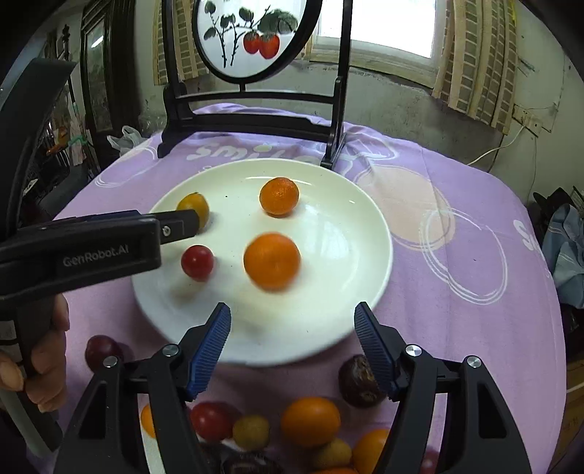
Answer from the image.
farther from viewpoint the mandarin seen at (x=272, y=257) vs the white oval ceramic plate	the white oval ceramic plate
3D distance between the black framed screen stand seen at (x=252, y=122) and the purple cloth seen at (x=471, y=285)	422 mm
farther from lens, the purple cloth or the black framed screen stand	the black framed screen stand
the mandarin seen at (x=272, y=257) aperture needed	45 mm
